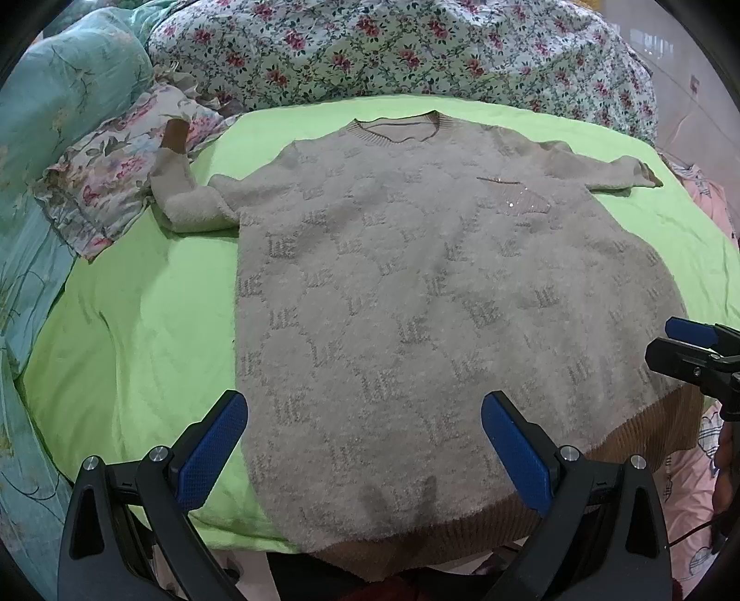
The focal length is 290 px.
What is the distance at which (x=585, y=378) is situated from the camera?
0.171m

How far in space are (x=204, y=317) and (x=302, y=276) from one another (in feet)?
0.380

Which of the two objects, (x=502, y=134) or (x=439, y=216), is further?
(x=502, y=134)

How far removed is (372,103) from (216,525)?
2.271 ft

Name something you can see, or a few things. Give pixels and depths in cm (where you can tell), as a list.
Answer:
- flowered quilt (393, 51)
- floral pillow (116, 185)
- teal bedcover (55, 101)
- fuzzy beige sweater (416, 286): 24.3 cm
- lime green sheet (138, 332): 27.0 cm

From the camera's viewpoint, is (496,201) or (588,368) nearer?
(588,368)

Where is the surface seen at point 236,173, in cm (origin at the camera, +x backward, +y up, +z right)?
(-41.5, 23.8, -22.0)

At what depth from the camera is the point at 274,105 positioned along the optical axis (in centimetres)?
50.5

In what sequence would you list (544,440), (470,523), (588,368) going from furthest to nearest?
(588,368) > (470,523) > (544,440)

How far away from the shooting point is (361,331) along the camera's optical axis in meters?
0.221

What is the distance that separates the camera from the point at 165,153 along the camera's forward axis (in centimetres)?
37.3

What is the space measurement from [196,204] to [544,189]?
480 mm

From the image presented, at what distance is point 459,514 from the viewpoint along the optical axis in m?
0.139

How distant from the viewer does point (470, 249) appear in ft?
0.858

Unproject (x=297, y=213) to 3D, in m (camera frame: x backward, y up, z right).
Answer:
(-0.277, 0.101, -0.070)

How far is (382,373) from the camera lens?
0.194 metres

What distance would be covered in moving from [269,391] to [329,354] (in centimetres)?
5.2

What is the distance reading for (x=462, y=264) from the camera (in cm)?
25.4
